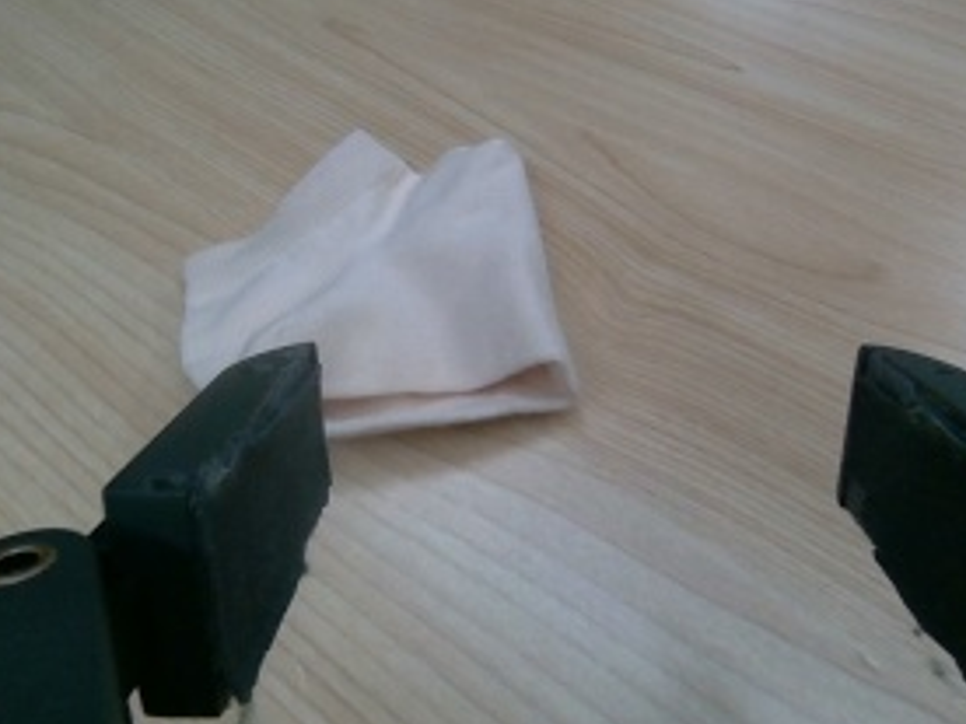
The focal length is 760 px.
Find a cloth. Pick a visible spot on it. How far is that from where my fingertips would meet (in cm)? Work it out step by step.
Where the fingertips would meet: pixel (583, 393), depth ≈ 11.2 cm
Cloth: pixel (386, 271), depth ≈ 20.5 cm
Forward = object depth - fingertip depth = 20.5 - 11.2 = 9.3 cm
Right of the fingertips ≈ -4.6 cm
Down from the fingertips ≈ -2.8 cm
Distance = √(forward² + right² + down²) = √(9.3² + (-4.6)² + (-2.8)²) = 10.7 cm
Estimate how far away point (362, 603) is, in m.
0.161
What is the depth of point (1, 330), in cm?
20.8
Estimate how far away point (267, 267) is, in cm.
21.0
